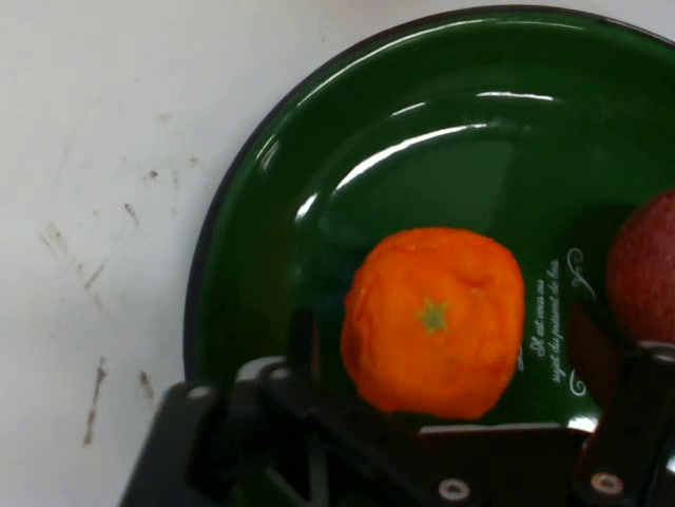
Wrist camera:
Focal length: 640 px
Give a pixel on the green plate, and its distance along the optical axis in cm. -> (265, 211), 22 cm
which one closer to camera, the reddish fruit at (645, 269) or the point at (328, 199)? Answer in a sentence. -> The reddish fruit at (645, 269) is in front.
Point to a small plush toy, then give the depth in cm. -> I'd need a view that shows the small plush toy, and this one doesn't.
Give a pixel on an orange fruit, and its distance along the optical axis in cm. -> (435, 322), 17 cm
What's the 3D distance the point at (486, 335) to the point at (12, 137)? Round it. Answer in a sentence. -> The distance is about 20 cm.
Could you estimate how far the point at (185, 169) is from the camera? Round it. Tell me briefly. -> 25 cm or so.
